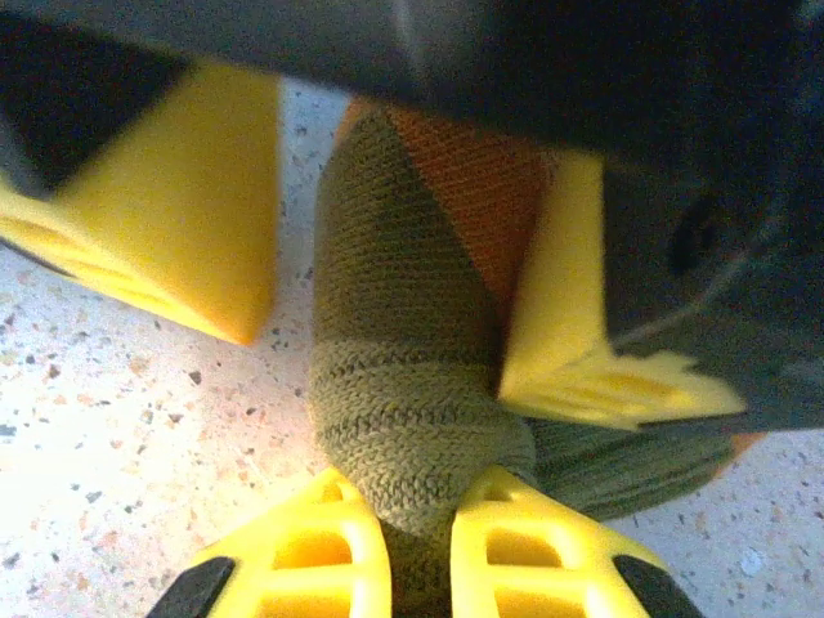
the green sock at (399, 425) side-to-side offset = Left 0.004 m
